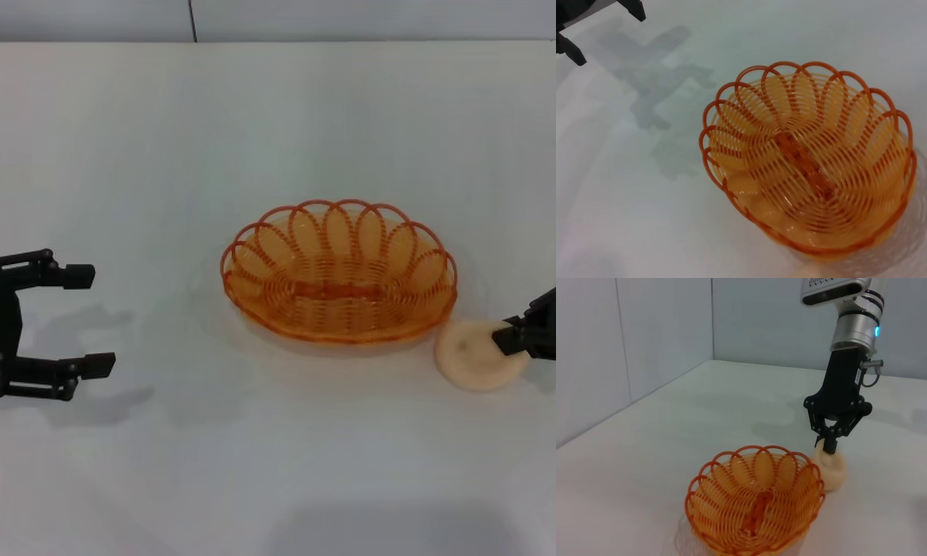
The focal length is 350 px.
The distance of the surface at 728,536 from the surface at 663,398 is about 43.0 cm.
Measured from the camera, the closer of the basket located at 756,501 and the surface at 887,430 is the basket located at 756,501.
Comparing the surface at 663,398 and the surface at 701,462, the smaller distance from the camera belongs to the surface at 701,462.
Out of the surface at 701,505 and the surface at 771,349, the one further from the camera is the surface at 771,349.
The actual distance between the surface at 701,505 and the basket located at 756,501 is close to 6.8 cm.
